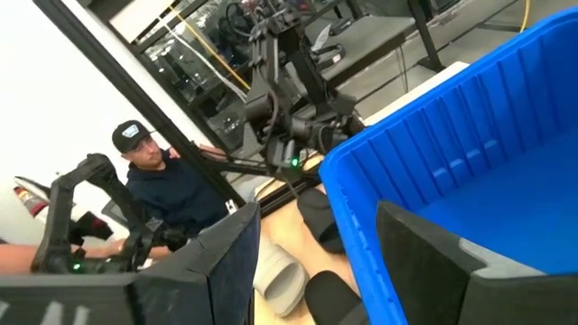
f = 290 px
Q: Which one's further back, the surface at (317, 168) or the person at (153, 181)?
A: The person at (153, 181).
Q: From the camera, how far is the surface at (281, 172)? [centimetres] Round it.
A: Approx. 55 cm.
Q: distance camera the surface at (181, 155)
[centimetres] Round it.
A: Approx. 75 cm.
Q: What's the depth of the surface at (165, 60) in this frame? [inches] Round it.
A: Approx. 134 in.
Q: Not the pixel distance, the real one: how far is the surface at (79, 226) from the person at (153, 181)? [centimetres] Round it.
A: Approx. 127 cm.
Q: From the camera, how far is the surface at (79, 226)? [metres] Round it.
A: Approx. 2.35 m.
